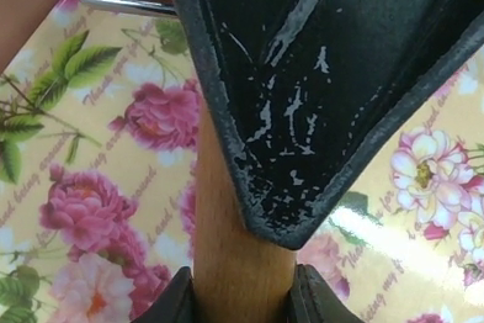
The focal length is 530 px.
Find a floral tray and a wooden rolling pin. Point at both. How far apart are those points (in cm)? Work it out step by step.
Floral tray: at (28, 252), depth ~ 19.5 cm
Wooden rolling pin: at (243, 265), depth ~ 11.2 cm
Gap in the image plane ~ 8.0 cm
Depth gap = 19.5 - 11.2 = 8.3 cm
Straight-line distance = sqrt(gap in the image plane**2 + depth gap**2) = sqrt(8.0**2 + 8.3**2) = 11.5 cm
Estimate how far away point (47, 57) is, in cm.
20.8
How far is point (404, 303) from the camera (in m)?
0.196
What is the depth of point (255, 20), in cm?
7.8
